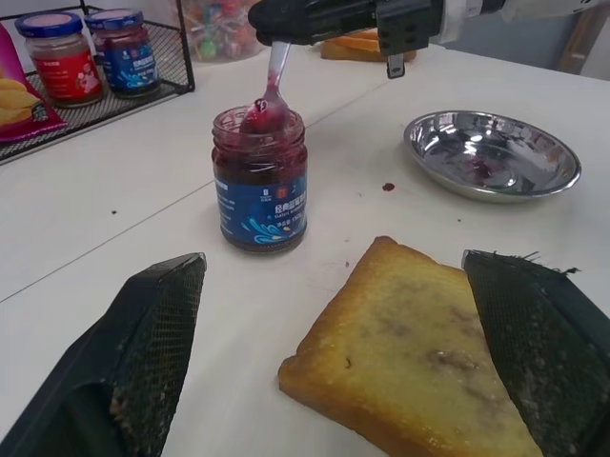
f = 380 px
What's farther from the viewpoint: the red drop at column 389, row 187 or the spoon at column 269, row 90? The red drop.
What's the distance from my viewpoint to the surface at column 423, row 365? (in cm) 16.7 cm.
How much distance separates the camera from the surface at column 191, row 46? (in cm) 49.7 cm.
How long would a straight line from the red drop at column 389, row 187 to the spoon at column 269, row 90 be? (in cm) 13.2 cm.
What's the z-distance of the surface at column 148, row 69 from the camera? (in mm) 414 mm.
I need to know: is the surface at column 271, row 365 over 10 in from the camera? No.
